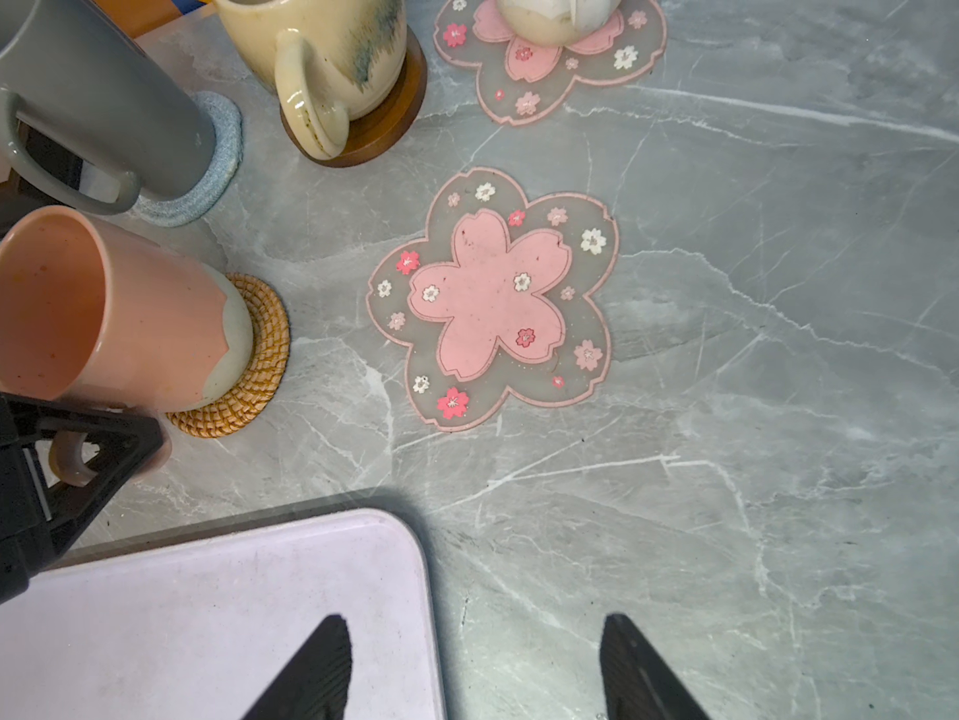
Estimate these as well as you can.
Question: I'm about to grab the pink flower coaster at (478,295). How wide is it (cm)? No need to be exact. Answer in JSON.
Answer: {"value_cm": 14}

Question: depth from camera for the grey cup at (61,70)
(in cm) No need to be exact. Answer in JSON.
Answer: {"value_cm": 24}

